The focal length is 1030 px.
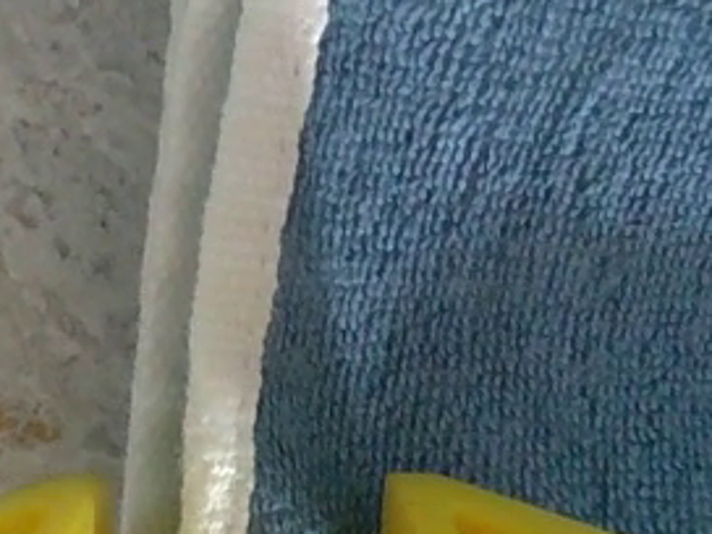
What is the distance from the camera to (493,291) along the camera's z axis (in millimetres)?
102

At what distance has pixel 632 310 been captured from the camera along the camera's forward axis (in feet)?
0.355

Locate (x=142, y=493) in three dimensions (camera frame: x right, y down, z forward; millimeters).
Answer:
(-20, 21, 95)

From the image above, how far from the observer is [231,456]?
9.1 centimetres

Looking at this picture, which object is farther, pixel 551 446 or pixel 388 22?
pixel 551 446

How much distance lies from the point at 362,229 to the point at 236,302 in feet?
0.047

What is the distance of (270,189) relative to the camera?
3.44 inches

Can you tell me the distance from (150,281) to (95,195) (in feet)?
0.039

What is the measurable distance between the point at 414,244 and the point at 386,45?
0.065 ft

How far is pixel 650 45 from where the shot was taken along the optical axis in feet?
0.318

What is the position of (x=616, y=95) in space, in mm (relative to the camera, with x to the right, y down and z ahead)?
(24, -16, 98)

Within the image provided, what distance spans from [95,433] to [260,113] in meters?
0.041

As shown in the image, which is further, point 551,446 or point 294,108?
point 551,446

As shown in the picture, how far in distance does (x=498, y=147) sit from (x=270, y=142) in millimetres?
23

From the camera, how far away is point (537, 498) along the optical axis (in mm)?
107

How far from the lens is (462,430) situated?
0.340 feet

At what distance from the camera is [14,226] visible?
98 millimetres

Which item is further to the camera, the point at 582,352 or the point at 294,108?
the point at 582,352

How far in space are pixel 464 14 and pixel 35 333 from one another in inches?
2.04

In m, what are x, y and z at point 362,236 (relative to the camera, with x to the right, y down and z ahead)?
(0.000, -0.003, 0.095)

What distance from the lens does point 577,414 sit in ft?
0.353
